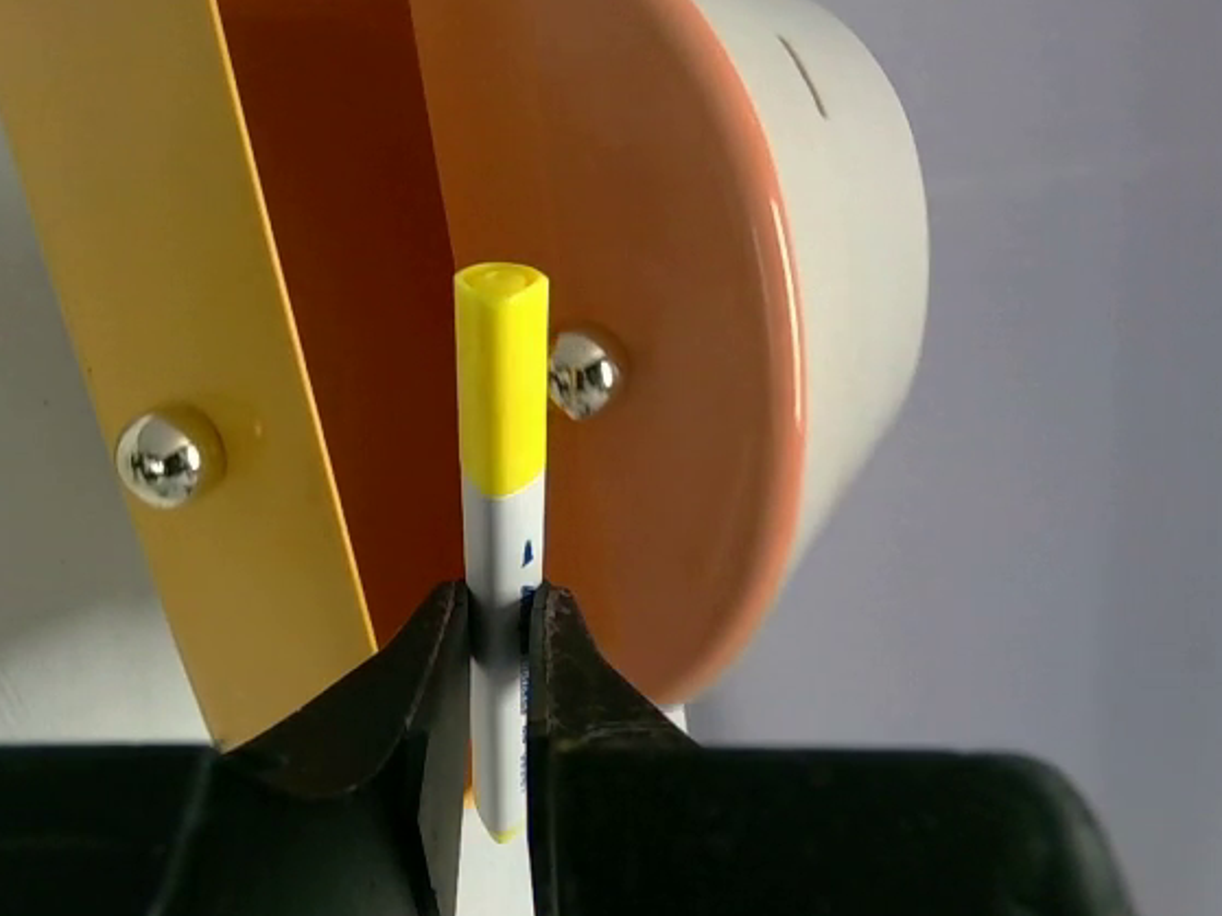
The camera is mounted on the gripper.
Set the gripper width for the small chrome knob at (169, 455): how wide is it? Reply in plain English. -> Side to side, the width of the small chrome knob at (169, 455) is about 22 mm.
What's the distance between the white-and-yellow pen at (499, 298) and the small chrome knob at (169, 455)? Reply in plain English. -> The Euclidean distance from the white-and-yellow pen at (499, 298) to the small chrome knob at (169, 455) measures 108 mm.
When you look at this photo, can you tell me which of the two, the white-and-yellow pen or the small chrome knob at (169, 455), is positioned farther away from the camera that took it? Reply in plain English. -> Seen from the camera, of the white-and-yellow pen and the small chrome knob at (169, 455) the further one is the small chrome knob.
